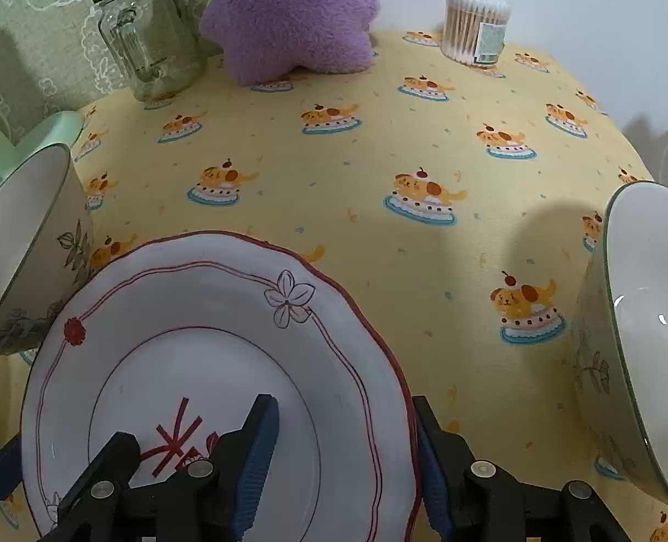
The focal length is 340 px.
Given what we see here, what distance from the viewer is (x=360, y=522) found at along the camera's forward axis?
0.08 metres

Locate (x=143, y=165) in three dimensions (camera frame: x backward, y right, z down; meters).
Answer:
(-0.211, -0.138, -0.082)

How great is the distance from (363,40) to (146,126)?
18.9 centimetres

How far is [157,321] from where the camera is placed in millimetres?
132

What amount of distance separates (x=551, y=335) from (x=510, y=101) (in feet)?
0.62

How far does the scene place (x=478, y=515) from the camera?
0.184 feet

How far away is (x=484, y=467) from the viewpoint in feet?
0.22

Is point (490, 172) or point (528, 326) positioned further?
point (490, 172)

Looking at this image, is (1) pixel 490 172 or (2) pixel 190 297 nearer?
(2) pixel 190 297

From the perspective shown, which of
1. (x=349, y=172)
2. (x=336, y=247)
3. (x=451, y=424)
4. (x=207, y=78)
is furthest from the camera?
(x=207, y=78)

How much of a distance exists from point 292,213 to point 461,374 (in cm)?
11.2

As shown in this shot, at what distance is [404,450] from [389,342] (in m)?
0.05

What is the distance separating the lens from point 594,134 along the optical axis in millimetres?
198

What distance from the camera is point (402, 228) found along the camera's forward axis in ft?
0.53

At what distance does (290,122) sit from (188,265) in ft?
0.43

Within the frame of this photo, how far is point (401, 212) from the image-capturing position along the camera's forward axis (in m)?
0.17

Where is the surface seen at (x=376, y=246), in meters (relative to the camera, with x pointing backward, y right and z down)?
(-0.158, 0.020, -0.012)

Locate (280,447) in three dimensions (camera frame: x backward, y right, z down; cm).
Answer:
(-11.2, -2.0, 6.5)

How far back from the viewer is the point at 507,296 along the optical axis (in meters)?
0.14

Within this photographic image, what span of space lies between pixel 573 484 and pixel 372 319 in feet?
0.33

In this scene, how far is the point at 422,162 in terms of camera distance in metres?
0.18

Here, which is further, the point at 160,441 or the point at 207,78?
the point at 207,78

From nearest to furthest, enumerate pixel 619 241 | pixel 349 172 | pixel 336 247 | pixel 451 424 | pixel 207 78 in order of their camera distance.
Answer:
pixel 619 241, pixel 451 424, pixel 336 247, pixel 349 172, pixel 207 78
